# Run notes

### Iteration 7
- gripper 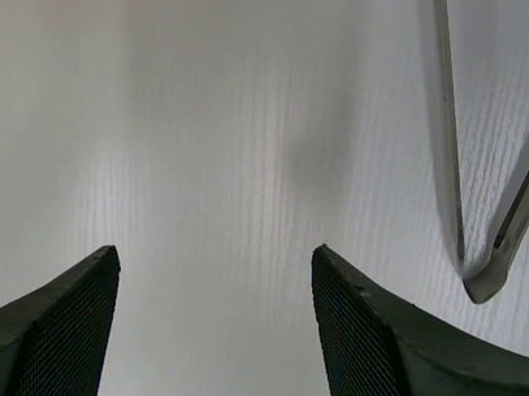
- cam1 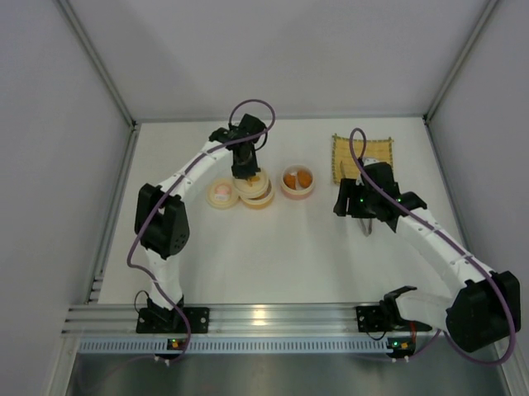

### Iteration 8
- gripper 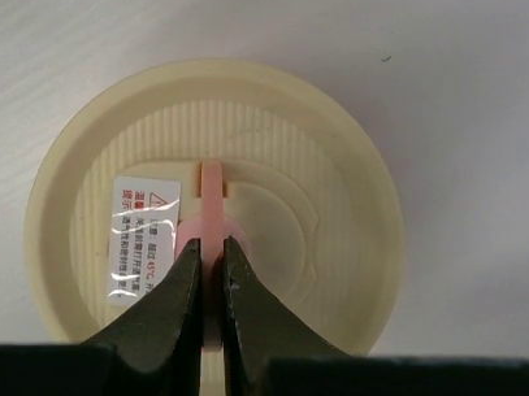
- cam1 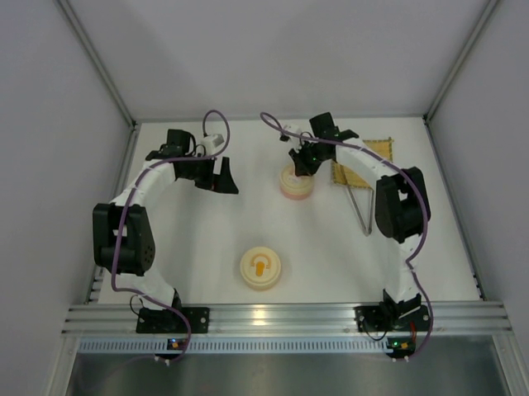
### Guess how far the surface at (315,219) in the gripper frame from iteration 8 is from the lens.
15.5 cm.

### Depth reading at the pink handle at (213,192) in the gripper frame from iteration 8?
14.4 cm.

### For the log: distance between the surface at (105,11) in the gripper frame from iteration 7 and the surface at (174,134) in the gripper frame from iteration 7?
About 7.6 cm.

